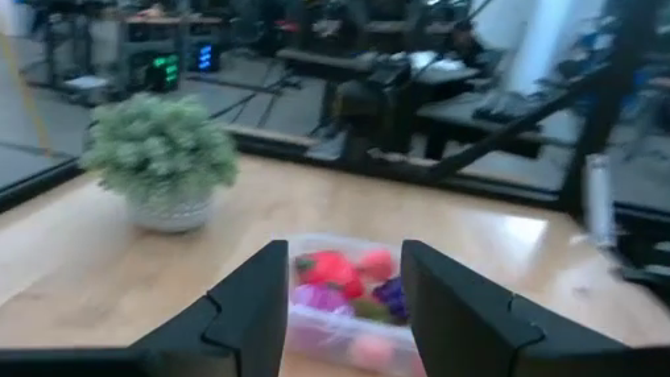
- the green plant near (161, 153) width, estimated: 143 mm
